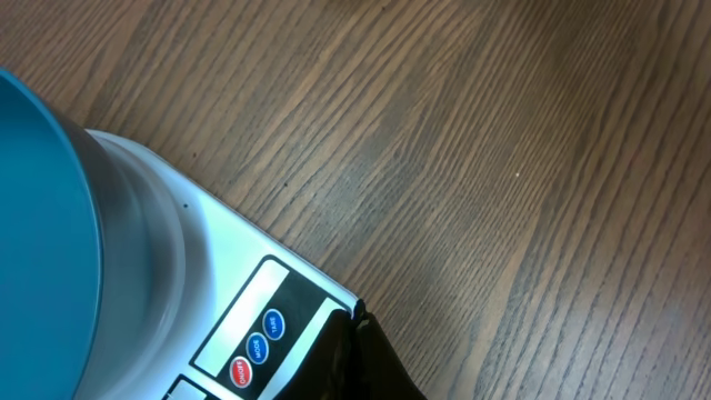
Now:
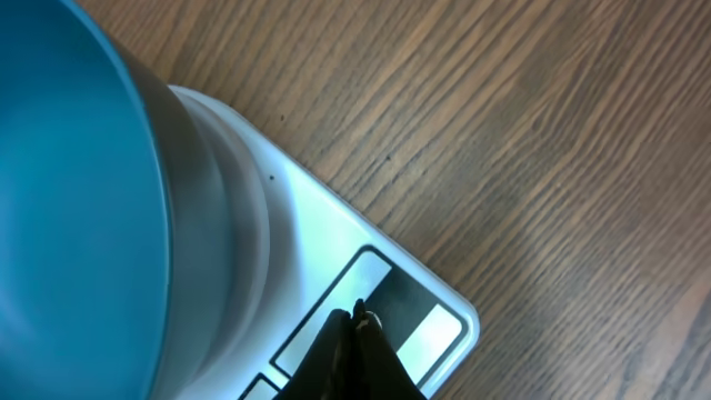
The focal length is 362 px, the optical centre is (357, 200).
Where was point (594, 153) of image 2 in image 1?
[438, 174]
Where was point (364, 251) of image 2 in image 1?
[266, 260]
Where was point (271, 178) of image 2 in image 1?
[185, 206]
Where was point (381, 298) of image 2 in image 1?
[282, 296]
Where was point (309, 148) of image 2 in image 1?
[219, 179]
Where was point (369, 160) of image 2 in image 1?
[270, 187]
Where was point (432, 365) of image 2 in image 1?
hidden
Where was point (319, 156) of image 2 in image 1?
[228, 185]
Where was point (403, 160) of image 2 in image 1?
[298, 186]
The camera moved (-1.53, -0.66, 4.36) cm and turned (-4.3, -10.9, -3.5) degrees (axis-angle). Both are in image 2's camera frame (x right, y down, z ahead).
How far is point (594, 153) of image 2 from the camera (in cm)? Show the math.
In image 1: (438, 174)
Lens distortion: small
Without the rotation = (438, 174) rotated by (4.3, 10.9, 3.5) degrees = (518, 151)
Disparity in x = 518 - 594 = -76 px
Pixels from centre = 518 - 357 = 161 px
Depth = (focal length · move right - pixels from centre · move ahead) / disparity = (362 · (-1.53) - 161 · 4.36) / (-76) = (-553.86 - 701.96) / (-76) = -1255.82 / (-76) = 16.5 cm
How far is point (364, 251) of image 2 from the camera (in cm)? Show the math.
In image 1: (266, 260)
Lens distortion: small
Without the rotation = (266, 260) rotated by (4.3, 10.9, 3.5) degrees = (335, 228)
Disparity in x = 335 - 364 = -29 px
Pixels from centre = 335 - 357 = -22 px
Depth = (focal length · move right - pixels from centre · move ahead) / disparity = (362 · (-1.53) - (-22) · 4.36) / (-29) = (-553.86 - (-95.92)) / (-29) = -457.94 / (-29) = 15.8 cm
